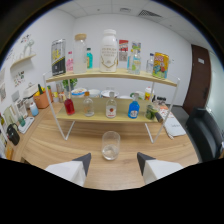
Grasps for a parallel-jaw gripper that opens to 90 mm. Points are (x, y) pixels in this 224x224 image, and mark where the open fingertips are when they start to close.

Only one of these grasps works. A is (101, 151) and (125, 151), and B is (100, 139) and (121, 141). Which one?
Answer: B

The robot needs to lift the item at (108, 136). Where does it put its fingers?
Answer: [[99, 142], [122, 143]]

